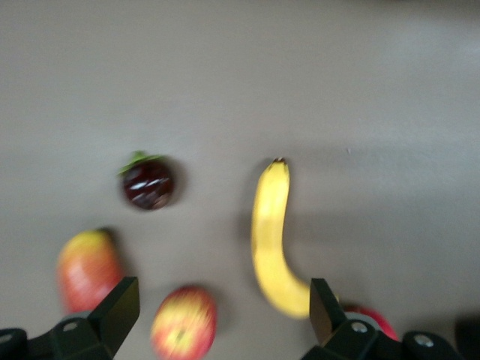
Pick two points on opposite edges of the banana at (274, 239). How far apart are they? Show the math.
True size: about 17.0 cm
Endpoints: (263, 172), (288, 315)
Apparent size = sqrt((288 - 263)^2 + (315 - 172)^2) = 145 px
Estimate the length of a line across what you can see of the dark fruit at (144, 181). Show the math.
True size: about 5.6 cm
Endpoints: (121, 181), (175, 181)
Apparent size = 175 - 121 = 54 px
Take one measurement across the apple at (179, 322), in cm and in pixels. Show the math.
True size: about 6.7 cm
Endpoints: (153, 322), (216, 322)
Apparent size = 216 - 153 = 63 px
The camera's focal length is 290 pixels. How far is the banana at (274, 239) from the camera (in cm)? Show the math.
Distance from the camera = focal length * true size / apparent size = 290 * 17.0 / 145 = 34.0 cm
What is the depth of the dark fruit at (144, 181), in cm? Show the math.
Distance from the camera = focal length * true size / apparent size = 290 * 5.6 / 54 = 30.1 cm
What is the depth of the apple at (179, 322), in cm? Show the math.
Distance from the camera = focal length * true size / apparent size = 290 * 6.7 / 63 = 30.8 cm
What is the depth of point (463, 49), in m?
0.333
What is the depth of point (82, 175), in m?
0.352
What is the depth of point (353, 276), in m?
0.358
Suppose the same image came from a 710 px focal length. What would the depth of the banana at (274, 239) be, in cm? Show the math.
Distance from the camera = focal length * true size / apparent size = 710 * 17.0 / 145 = 83.2 cm
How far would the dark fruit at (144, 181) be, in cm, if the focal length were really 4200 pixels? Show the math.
Distance from the camera = focal length * true size / apparent size = 4200 * 5.6 / 54 = 435.6 cm
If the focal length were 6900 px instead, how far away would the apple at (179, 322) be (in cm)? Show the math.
Distance from the camera = focal length * true size / apparent size = 6900 * 6.7 / 63 = 733.8 cm
